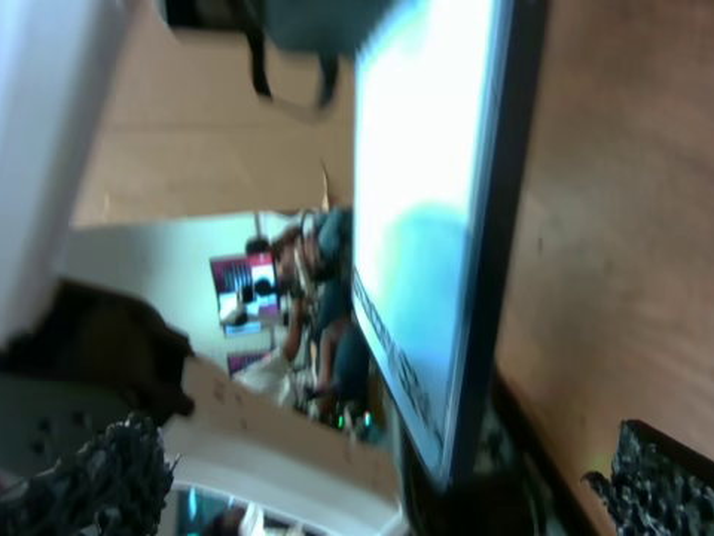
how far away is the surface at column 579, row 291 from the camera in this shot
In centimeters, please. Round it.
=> Estimated at 34 cm.
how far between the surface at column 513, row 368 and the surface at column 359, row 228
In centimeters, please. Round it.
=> That's roughly 36 cm.
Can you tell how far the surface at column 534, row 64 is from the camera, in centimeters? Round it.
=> Around 6 cm.
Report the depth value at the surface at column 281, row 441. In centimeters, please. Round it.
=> Depth: 31 cm.
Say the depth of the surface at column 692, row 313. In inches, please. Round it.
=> About 10 in.
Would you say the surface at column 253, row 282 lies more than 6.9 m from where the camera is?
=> Nope.
